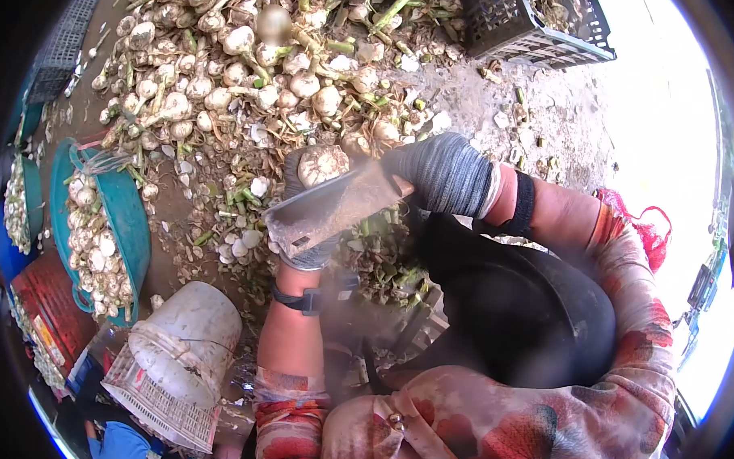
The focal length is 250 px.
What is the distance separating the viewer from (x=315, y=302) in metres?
0.285

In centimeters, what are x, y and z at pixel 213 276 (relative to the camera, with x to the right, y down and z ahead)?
(-40.1, 12.2, 55.0)

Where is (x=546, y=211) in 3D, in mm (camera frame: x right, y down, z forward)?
(196, -20, 219)

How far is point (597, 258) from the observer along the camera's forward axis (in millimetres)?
191

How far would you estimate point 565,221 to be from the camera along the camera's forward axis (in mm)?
213

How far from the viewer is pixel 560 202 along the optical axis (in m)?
0.214

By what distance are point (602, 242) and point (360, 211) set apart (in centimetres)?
28.2

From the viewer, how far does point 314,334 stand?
0.290 metres

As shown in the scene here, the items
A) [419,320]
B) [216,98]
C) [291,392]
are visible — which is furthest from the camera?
[419,320]

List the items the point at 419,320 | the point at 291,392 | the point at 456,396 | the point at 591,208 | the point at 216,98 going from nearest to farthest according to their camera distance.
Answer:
1. the point at 456,396
2. the point at 591,208
3. the point at 291,392
4. the point at 216,98
5. the point at 419,320

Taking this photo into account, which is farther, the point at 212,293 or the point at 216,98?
the point at 212,293

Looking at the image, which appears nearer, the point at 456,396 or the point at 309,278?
the point at 456,396

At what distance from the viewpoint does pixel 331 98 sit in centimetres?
38.3

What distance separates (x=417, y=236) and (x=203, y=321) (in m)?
0.518

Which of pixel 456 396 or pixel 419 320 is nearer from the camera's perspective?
pixel 456 396

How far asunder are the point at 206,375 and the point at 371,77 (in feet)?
2.134

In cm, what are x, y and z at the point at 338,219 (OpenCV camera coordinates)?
(-2.7, -1.0, 23.5)

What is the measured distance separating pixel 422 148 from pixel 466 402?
0.237 m

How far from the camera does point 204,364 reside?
0.365 meters

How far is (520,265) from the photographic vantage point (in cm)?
19.6

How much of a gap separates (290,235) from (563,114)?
717 mm

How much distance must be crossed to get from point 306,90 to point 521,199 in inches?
14.60

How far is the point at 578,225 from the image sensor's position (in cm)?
20.6
